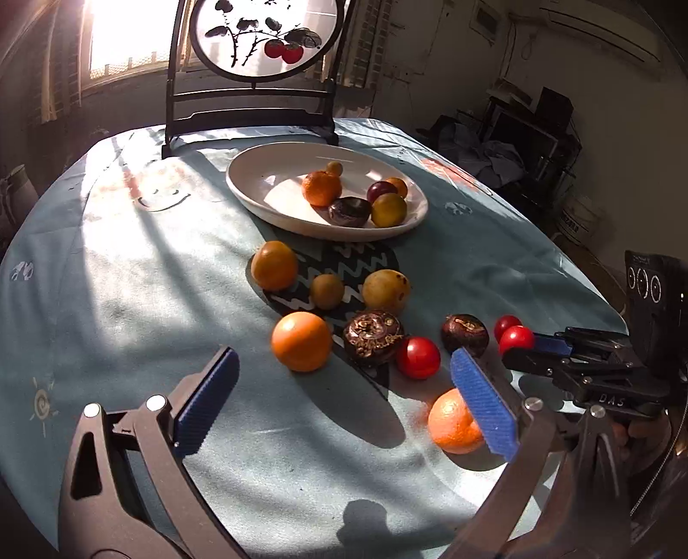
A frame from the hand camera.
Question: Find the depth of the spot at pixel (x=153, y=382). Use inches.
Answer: The distance between the lens and the spot at pixel (x=153, y=382) is 5.1 in.

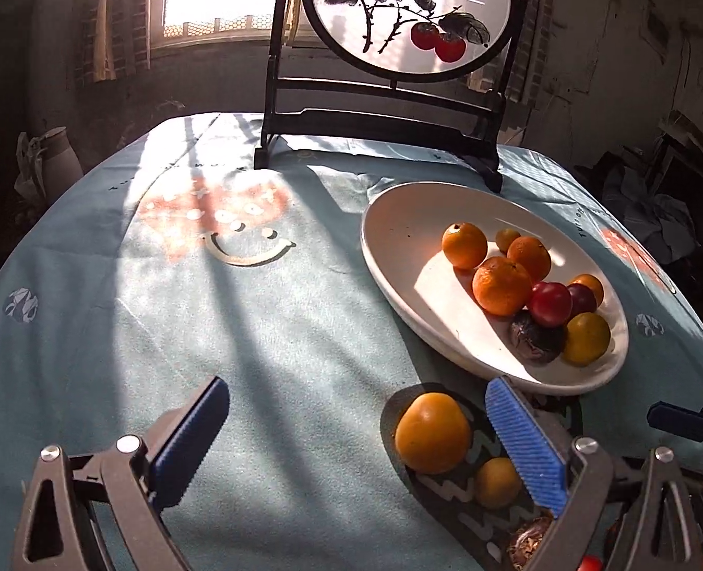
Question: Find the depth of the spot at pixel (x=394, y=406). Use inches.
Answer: The distance between the lens and the spot at pixel (x=394, y=406) is 6.8 in.

